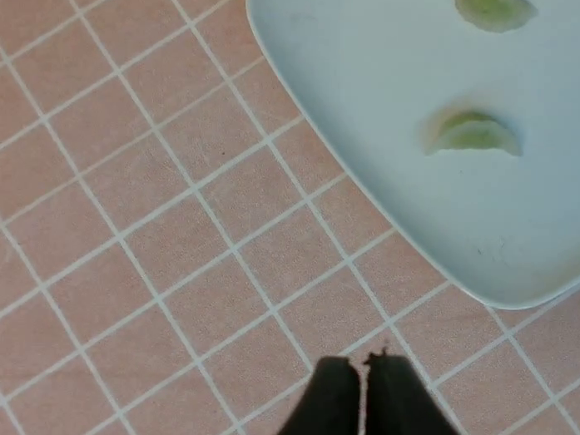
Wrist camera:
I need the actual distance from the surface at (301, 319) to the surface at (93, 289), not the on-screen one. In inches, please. approx. 4.4 inches
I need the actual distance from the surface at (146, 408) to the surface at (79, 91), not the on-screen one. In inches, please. approx. 6.9 inches
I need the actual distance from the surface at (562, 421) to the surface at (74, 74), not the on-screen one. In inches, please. approx. 12.5 inches
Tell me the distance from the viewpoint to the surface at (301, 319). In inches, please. approx. 15.4 inches
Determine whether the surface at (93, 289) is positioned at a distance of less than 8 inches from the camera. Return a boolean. false
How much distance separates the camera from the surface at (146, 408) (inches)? approx. 15.5 inches
